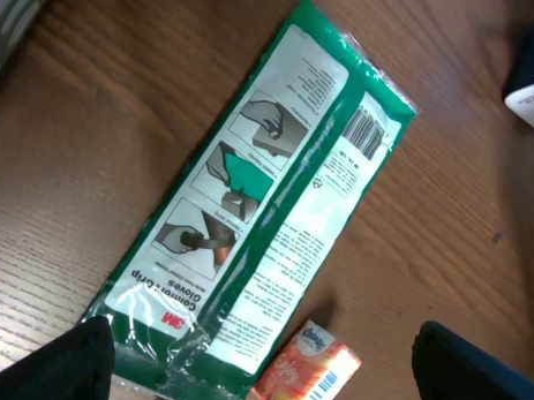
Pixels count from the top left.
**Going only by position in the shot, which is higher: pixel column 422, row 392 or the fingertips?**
the fingertips

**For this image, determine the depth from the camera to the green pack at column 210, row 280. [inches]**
10.5

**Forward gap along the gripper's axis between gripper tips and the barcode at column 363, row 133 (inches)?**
9.1

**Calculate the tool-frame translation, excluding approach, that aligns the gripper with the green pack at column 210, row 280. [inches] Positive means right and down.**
[-1.5, 3.6]

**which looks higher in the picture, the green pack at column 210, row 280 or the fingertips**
the green pack at column 210, row 280

